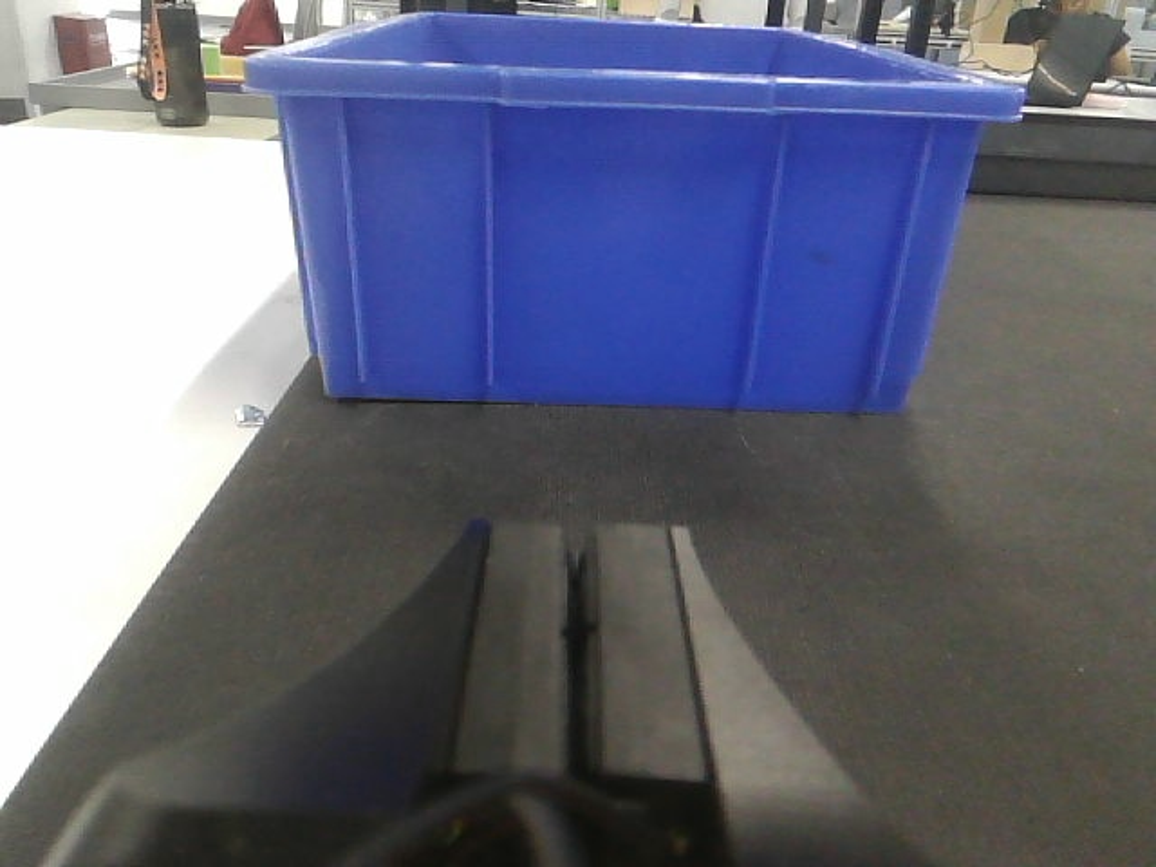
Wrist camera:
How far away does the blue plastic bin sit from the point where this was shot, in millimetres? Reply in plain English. The camera is separated from the blue plastic bin by 420 millimeters.
